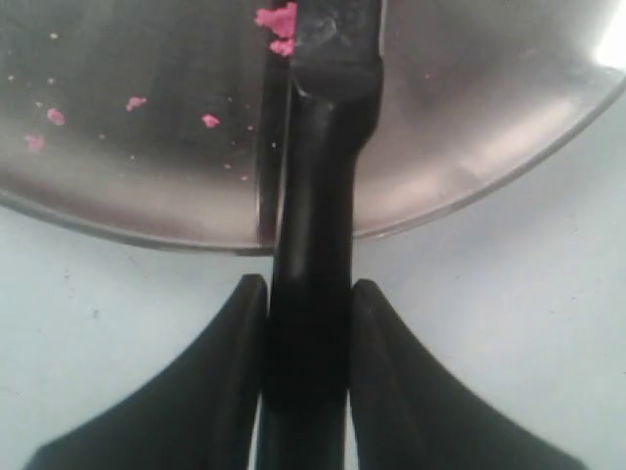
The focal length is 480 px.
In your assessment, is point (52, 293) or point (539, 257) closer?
point (52, 293)

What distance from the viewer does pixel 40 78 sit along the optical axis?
0.386 feet

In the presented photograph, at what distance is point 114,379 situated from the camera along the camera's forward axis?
0.501 feet

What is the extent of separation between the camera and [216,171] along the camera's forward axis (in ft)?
0.441

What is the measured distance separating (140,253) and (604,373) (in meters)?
0.190

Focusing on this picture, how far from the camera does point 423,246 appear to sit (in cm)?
16.1

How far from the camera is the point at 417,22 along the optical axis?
13.3 cm

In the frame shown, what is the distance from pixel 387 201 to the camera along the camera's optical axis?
5.54 inches

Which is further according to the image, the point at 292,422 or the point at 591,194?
the point at 591,194

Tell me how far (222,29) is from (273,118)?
1.02 inches

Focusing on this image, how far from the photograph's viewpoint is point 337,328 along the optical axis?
0.354 ft

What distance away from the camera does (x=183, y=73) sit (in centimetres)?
12.5

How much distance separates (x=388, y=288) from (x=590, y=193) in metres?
0.077

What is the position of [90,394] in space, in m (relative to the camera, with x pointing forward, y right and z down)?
(0.153, -0.069, 0.056)

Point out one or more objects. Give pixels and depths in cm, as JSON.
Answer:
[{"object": "plate", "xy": [469, 117], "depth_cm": 14.4}, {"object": "black knife", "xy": [318, 196], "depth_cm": 10.8}]

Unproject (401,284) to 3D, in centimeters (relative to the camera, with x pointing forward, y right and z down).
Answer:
(16.4, 3.1, 2.4)

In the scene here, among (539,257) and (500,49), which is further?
(539,257)

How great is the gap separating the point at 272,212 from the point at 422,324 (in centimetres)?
7.4
